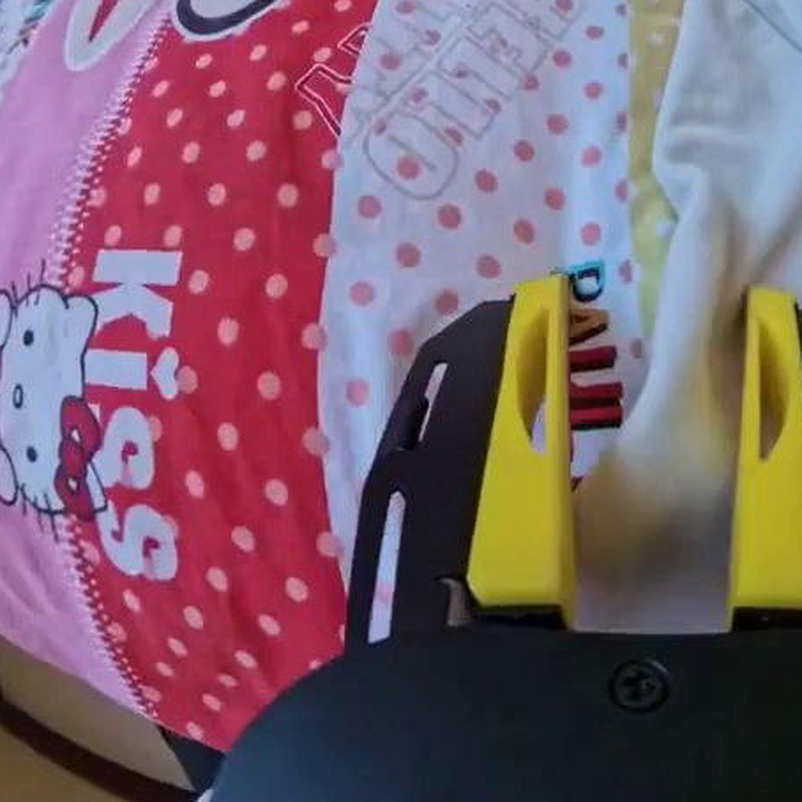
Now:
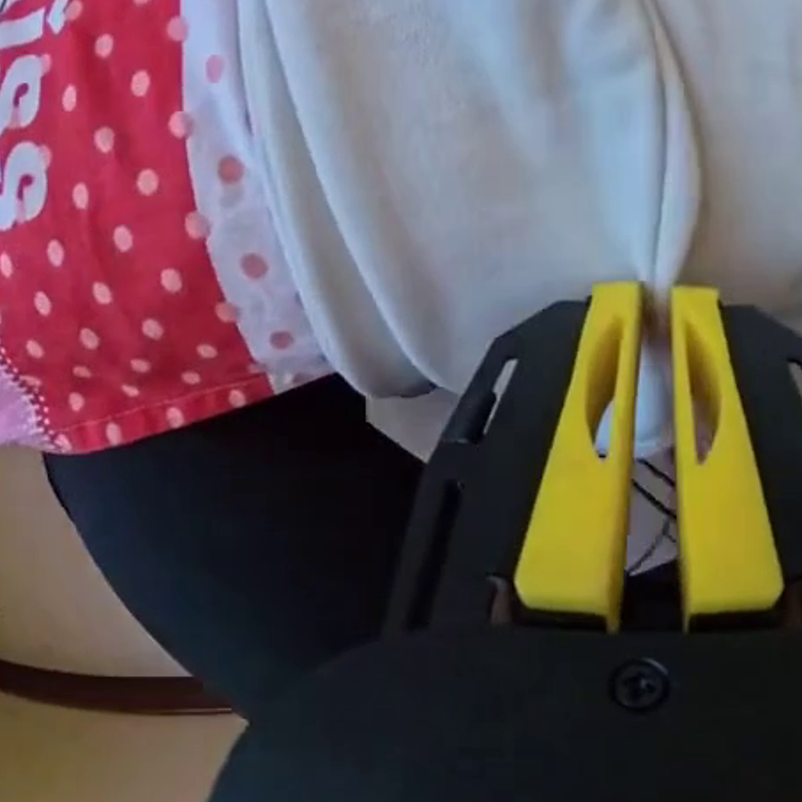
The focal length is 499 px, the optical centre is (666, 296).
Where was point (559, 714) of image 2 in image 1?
on the gripper
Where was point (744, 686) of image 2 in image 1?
on the gripper
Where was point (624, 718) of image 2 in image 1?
on the gripper
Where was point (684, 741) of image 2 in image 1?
on the gripper
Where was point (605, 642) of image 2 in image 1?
on the gripper
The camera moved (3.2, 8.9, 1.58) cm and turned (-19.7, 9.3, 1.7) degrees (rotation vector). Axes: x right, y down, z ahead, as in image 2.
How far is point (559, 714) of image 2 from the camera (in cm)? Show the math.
Match in image 1: it moves with the camera, so can't triangulate
Depth by eye ≈ 4.2 cm
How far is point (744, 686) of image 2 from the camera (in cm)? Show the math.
Match in image 1: it moves with the camera, so can't triangulate
Depth by eye ≈ 4.6 cm
